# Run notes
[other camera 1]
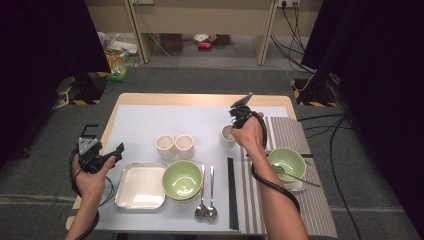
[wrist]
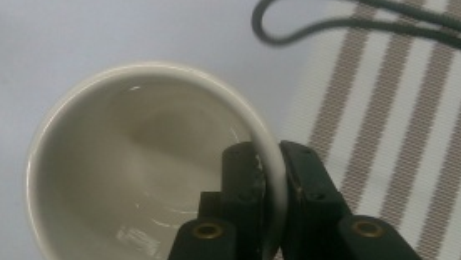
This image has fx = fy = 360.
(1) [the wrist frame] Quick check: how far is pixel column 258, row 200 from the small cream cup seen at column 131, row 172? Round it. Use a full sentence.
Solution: The straight-line distance between pixel column 258, row 200 and the small cream cup seen at column 131, row 172 is 9 cm.
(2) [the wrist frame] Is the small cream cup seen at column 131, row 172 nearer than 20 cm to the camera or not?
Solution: yes
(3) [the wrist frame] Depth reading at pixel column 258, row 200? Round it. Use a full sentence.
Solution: The z-distance from the camera to pixel column 258, row 200 is 8 cm.
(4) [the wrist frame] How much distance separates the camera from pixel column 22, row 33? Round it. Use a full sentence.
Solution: Looking through the camera, pixel column 22, row 33 is about 19 cm away.
